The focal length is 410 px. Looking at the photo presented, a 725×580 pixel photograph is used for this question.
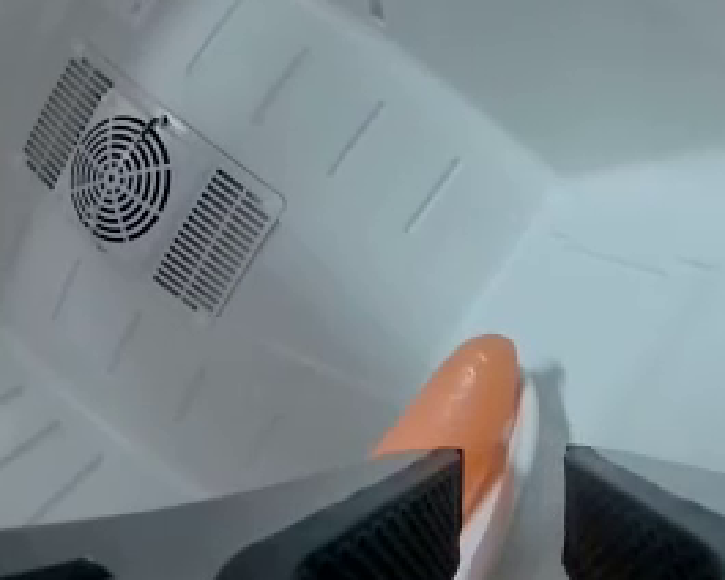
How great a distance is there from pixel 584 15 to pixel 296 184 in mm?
200

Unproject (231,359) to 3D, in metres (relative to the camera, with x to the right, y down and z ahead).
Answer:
(-0.090, 0.047, 0.294)

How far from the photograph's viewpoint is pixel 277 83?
0.252 m

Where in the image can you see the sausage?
[452,389]

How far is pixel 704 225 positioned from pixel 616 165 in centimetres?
7.8

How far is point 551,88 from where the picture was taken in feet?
0.494

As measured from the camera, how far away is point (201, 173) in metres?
0.271

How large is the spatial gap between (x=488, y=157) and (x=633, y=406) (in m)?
0.189

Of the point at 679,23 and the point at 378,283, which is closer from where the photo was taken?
the point at 679,23

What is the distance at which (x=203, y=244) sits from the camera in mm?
281

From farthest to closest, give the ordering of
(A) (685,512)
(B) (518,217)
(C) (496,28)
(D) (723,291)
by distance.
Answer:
(B) (518,217) → (C) (496,28) → (D) (723,291) → (A) (685,512)

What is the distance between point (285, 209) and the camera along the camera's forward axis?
0.269 meters

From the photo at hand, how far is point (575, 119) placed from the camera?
0.158 m

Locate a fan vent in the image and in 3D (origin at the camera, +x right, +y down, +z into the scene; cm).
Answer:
(132, 190), at (-15.5, -6.1, 27.3)

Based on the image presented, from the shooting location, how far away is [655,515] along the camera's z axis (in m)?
0.061

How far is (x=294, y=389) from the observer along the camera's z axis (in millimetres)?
293

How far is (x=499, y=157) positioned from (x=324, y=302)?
147 mm

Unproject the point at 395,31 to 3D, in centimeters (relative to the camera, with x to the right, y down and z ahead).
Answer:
(1.1, -15.0, 21.8)

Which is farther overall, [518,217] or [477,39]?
[518,217]
